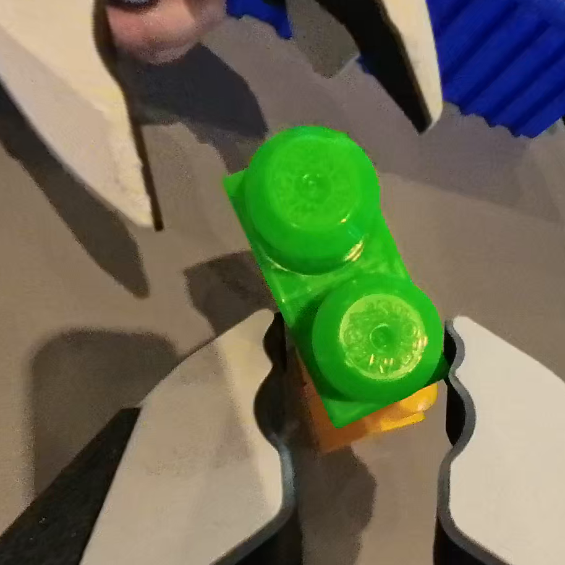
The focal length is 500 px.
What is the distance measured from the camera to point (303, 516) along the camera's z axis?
0.640 feet

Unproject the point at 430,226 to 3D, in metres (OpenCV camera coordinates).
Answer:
(0.100, -0.035, 0.319)

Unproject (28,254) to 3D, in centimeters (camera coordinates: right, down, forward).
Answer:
(-8.8, -0.7, 20.4)

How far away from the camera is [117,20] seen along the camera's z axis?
188 mm

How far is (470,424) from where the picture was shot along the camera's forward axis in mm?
82

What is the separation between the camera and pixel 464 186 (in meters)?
0.358

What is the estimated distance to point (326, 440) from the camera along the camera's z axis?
0.671 feet

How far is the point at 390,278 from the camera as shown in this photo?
0.095 m

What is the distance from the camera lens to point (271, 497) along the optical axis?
0.235 ft

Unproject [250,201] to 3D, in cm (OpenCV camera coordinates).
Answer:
(-0.4, -1.5, 10.3)

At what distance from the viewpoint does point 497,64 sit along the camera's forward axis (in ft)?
1.197

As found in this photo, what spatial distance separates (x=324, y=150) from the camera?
0.100 metres

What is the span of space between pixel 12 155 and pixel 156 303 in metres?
0.075
